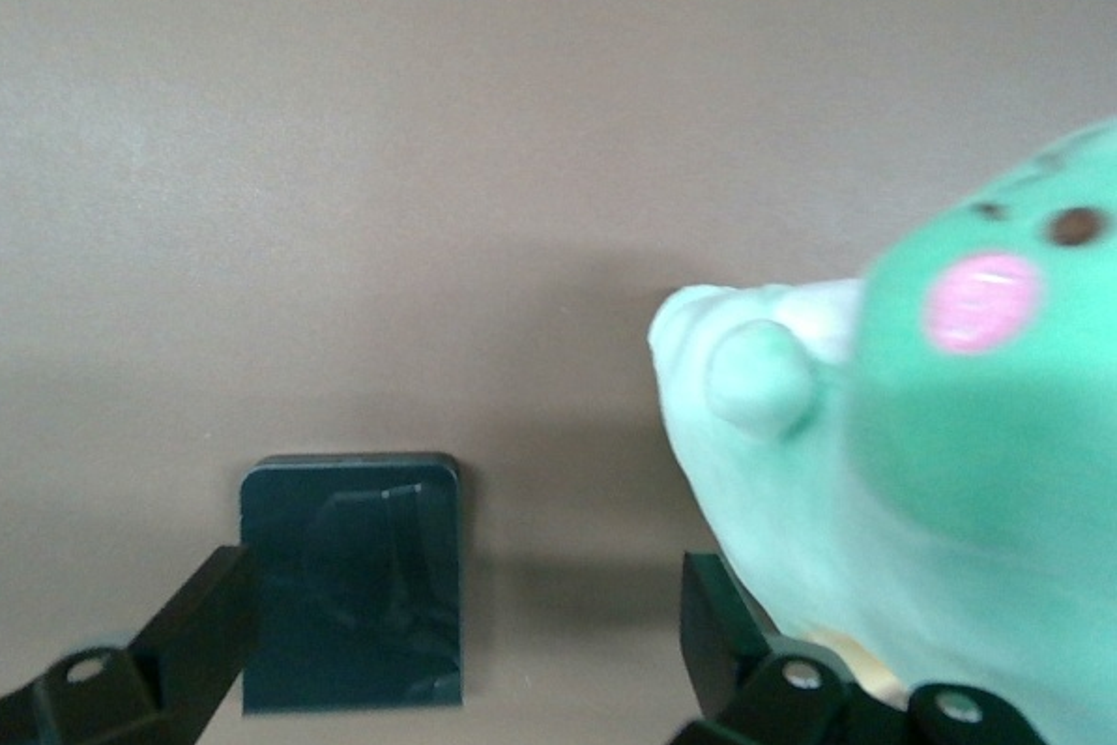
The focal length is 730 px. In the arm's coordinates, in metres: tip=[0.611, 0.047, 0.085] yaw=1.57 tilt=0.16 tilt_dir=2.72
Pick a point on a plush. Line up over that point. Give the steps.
Plush: at (895, 437)
Spot straight below the gripper: (473, 482)
Offset right in the picture: about 0.074 m
Offset up in the picture: about 0.034 m
Picture right, in the arm's axes = (cos(yaw), sin(yaw)) = (cos(1.57), sin(1.57)) = (0.001, 1.000)
Picture up, in the arm's axes = (-sin(yaw), cos(yaw)) = (-1.000, 0.001)
Move = offset right * picture right + offset up * picture up = 0.074 * (0.001, 1.000) + 0.034 * (-1.000, 0.001) = (-0.034, 0.074) m
New position = tip + move = (0.611, 0.047) + (-0.034, 0.074) = (0.577, 0.121) m
Length of the move = sqrt((-0.034)^2 + 0.074^2) = 0.081 m
Lined up already (within 0.02 m)? 0.081 >= 0.02, so no
